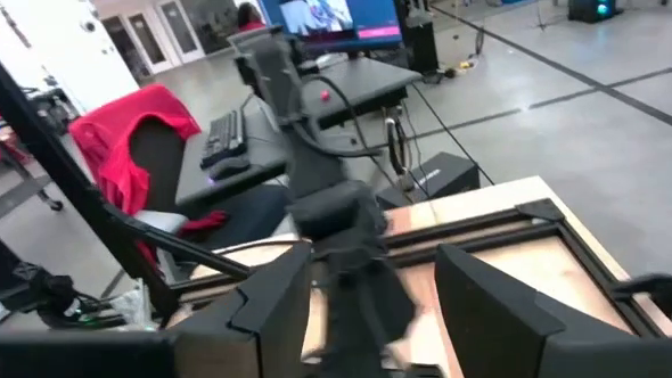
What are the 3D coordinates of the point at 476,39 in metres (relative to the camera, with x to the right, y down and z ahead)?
(1.765, -1.878, 4.620)

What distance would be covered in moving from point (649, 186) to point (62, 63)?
472.7cm

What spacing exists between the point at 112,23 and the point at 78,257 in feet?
10.340

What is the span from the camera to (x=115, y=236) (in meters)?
0.622

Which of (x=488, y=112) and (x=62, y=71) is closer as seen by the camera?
(x=488, y=112)

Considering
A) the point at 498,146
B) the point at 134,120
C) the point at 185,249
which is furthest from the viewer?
the point at 498,146

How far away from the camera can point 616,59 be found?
10.219ft

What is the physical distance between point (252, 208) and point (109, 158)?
0.561m

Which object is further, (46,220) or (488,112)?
(46,220)

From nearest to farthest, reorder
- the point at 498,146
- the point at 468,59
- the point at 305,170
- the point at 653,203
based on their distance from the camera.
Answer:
1. the point at 305,170
2. the point at 653,203
3. the point at 498,146
4. the point at 468,59

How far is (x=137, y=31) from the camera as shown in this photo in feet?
15.284

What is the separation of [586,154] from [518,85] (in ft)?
4.276

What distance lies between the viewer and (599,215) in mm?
1768

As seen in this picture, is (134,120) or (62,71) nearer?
(134,120)

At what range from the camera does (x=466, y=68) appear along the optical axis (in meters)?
3.993

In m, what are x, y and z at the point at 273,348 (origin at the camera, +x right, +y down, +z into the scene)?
(-0.011, 0.029, 0.067)

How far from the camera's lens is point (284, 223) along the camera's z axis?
1.604 m

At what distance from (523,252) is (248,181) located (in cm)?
71.6

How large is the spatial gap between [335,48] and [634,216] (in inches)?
63.85

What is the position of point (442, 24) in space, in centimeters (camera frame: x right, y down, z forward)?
(155.5, -240.1, 538.4)

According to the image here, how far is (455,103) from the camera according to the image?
335.5cm

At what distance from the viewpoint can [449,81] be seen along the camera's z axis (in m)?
3.864

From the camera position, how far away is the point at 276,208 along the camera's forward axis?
1.571 meters
